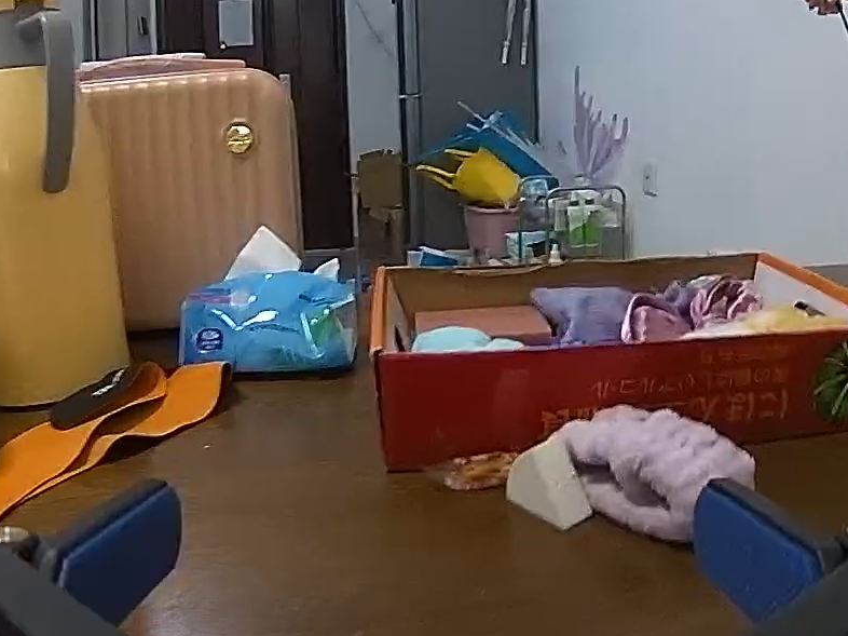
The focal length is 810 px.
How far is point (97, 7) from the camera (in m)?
3.61
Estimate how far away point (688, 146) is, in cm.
187.6
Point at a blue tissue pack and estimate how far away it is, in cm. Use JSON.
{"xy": [272, 324], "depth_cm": 58.4}
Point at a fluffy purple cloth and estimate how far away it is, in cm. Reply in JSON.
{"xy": [660, 464], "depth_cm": 34.2}
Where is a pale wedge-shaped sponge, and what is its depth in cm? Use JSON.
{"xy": [549, 497], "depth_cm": 37.4}
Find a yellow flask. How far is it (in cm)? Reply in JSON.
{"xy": [24, 216], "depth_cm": 50.2}
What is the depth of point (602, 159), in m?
2.49
